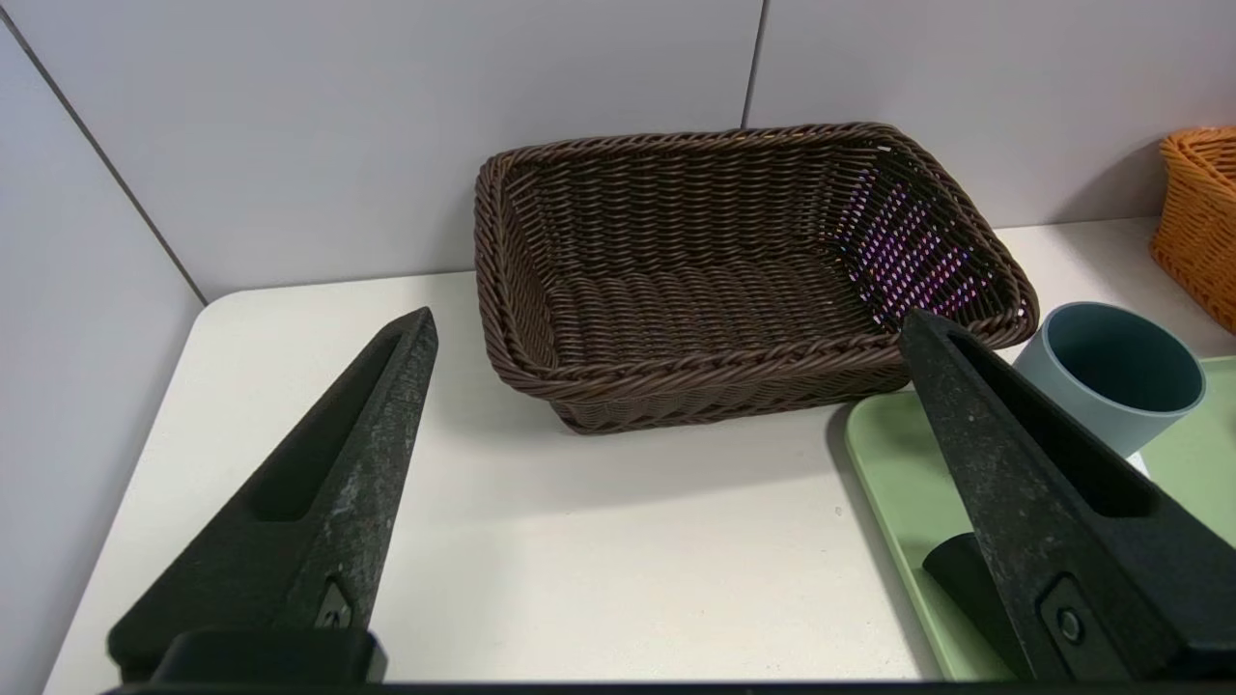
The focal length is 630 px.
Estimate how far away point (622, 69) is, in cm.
38.2
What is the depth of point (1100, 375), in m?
0.34
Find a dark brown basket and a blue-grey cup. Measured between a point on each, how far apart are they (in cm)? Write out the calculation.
Dark brown basket: pixel (710, 264), depth ≈ 47.4 cm
Blue-grey cup: pixel (1109, 365), depth ≈ 33.2 cm
Difference across the image ≈ 20.6 cm
Depth difference = 47.4 − 33.2 = 14.2 cm
Distance = √(difference across the image² + depth difference²) = √(20.6² + 14.2²) = 25.0 cm
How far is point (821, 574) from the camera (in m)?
0.33
